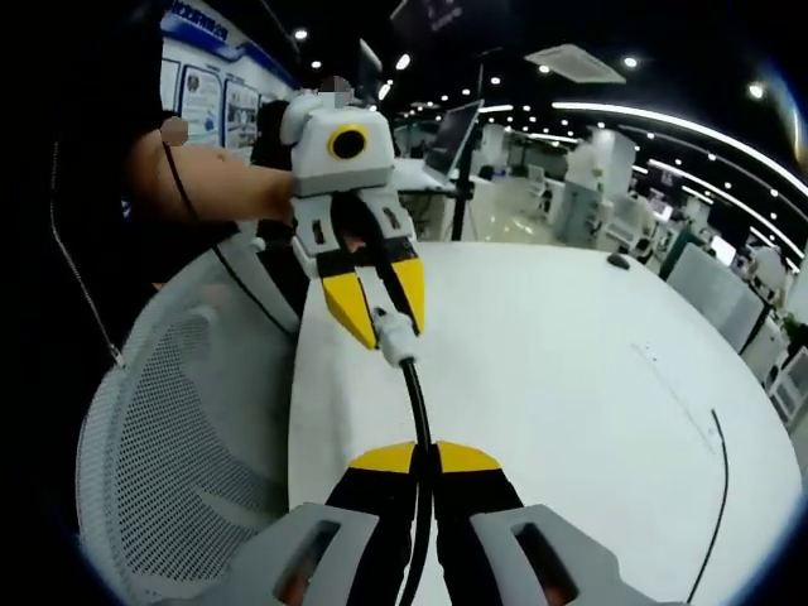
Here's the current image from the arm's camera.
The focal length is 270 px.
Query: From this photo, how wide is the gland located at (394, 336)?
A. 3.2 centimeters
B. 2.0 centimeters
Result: B
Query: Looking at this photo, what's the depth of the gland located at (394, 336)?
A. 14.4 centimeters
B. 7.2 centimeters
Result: A
